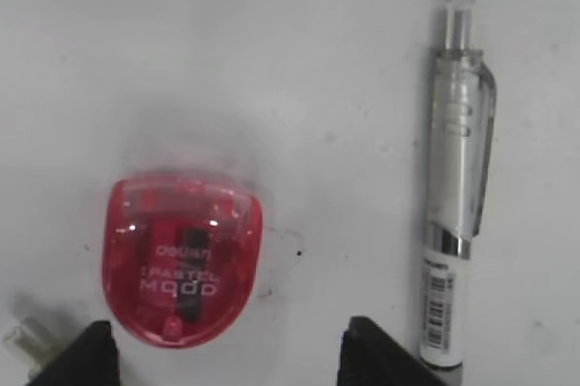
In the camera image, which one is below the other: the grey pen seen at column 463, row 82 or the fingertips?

the fingertips

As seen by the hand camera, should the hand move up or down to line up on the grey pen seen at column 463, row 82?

up

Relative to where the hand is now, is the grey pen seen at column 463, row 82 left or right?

right

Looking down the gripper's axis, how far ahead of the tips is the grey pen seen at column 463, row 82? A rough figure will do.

3 centimetres

